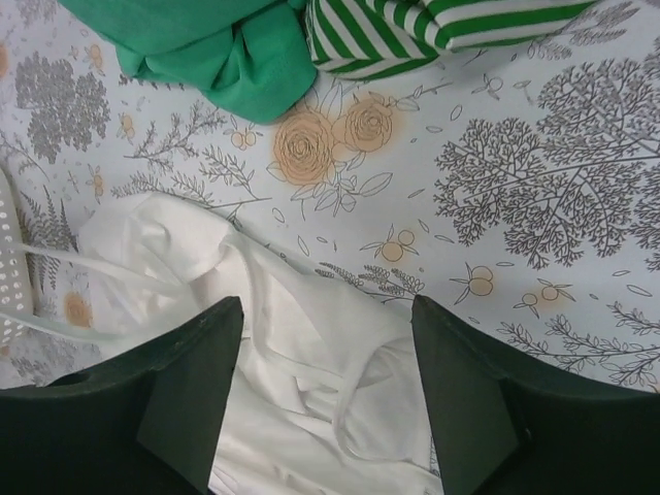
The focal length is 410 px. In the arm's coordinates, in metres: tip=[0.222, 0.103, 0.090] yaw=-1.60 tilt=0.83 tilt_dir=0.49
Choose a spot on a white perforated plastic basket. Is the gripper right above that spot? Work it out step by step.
White perforated plastic basket: at (14, 275)
Spot straight below the gripper: (398, 266)
Gap right in the image ≈ -0.370 m
Gap up in the image ≈ -0.042 m
Image right, in the arm's axes = (cos(yaw), sin(yaw)) = (cos(-1.60), sin(-1.60)) = (-0.029, -1.000)
Image up, in the arm's axes = (-sin(yaw), cos(yaw)) = (1.000, -0.029)
Move = gap right * image right + gap up * image up = -0.370 * (-0.029, -1.000) + (-0.042) * (1.000, -0.029) = (-0.031, 0.371) m
Goal = tip + move = (0.222, 0.103) + (-0.031, 0.371) = (0.191, 0.474) m
Length of the move = sqrt((-0.031)^2 + 0.371^2) = 0.372 m
Lined up (within 0.02 m)? 0.372 >= 0.02, so no
